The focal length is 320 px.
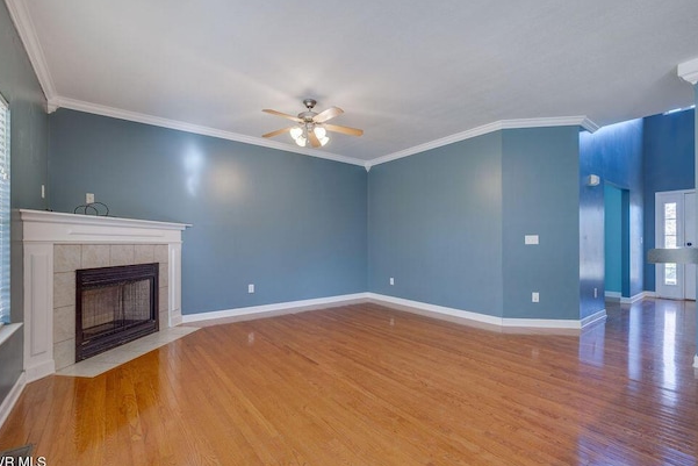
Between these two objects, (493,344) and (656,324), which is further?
(656,324)

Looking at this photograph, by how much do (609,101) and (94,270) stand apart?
568cm

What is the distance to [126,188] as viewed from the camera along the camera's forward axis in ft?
12.9

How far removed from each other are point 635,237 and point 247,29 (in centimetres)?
755

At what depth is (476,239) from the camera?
4527mm

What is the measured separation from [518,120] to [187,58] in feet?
12.4

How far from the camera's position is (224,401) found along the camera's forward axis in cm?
227

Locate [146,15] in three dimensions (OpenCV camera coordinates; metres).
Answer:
(-1.39, -1.50, 2.26)

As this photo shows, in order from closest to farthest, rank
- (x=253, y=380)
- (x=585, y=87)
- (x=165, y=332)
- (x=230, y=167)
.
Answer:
(x=253, y=380) < (x=585, y=87) < (x=165, y=332) < (x=230, y=167)

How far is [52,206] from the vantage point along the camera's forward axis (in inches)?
138

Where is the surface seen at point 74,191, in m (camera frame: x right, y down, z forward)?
(-3.04, -0.46, 3.64)

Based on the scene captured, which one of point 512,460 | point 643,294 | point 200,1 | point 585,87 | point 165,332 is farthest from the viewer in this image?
point 643,294

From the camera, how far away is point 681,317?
15.2 feet

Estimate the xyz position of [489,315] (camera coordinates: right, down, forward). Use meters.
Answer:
(1.91, 1.12, 4.33)

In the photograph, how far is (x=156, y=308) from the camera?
387 cm

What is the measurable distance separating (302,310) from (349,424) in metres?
3.20

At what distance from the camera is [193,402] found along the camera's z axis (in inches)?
89.1

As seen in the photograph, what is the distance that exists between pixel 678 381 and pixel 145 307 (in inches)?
206

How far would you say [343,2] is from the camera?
210 centimetres

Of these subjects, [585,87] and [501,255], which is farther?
[501,255]

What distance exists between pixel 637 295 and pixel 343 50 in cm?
708

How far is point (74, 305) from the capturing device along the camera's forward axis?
9.80ft

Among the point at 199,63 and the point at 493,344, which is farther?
the point at 493,344
